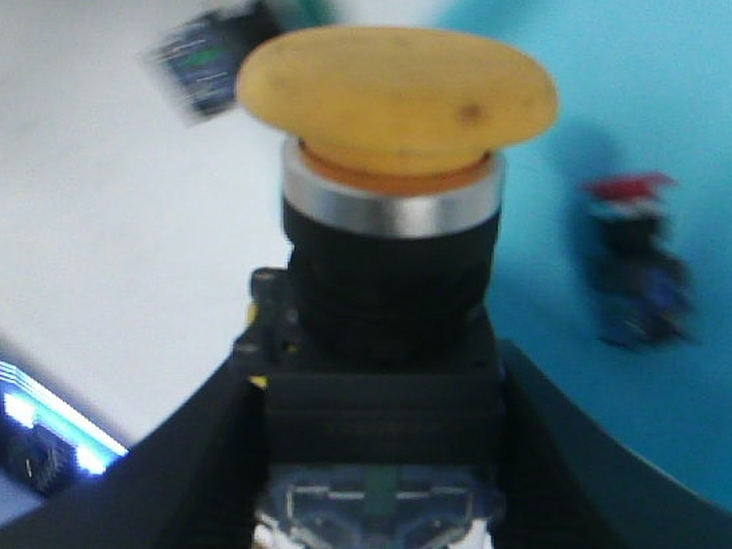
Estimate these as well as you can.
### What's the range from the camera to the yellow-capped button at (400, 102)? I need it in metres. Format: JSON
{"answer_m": 0.073}

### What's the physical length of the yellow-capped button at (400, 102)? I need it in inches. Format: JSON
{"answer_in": 1.5}

